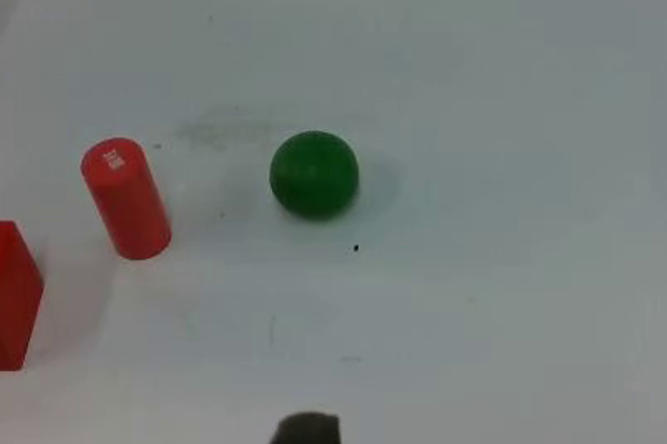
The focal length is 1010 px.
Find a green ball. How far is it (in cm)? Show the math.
Location: (312, 166)
Endpoints: (271, 175), (357, 175)
Size in the image = 357 - 271 = 86 px
Actual size ≈ 4.2 cm
Distance = focal length * actual size / size in the image = 1010 * 4.2 / 86 = 49.3 cm
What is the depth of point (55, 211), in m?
0.521
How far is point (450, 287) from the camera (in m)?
0.479
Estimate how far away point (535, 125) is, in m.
0.548
